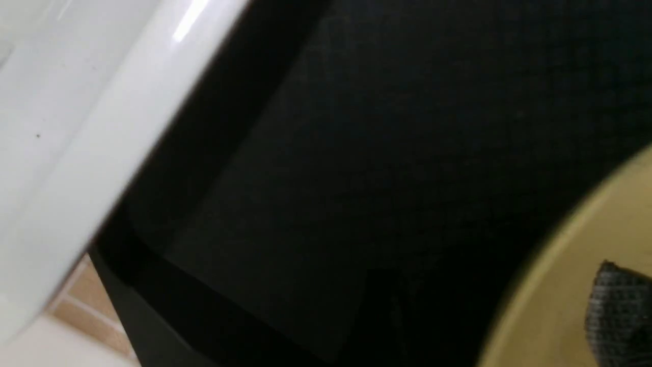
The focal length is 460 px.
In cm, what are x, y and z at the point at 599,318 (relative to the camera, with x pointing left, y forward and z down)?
(-6.7, 11.4, 3.2)

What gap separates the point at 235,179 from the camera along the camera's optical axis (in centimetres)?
19.2

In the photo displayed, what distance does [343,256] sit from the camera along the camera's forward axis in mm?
203

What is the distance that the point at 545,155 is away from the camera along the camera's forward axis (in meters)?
0.205

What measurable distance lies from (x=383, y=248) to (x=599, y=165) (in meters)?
0.104

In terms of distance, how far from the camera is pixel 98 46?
0.177 meters

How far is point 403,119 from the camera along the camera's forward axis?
0.640 ft

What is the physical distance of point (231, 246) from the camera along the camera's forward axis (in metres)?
0.197

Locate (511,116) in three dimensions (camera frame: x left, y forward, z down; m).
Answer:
(-0.079, 0.200, -0.031)

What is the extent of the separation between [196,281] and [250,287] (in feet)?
0.075

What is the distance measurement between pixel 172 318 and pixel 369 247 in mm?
86

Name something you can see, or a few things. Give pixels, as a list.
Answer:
- yellow bowl (560,285)

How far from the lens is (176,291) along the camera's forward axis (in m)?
0.188

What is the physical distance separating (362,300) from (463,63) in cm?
11.2

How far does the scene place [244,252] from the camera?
19.8 centimetres
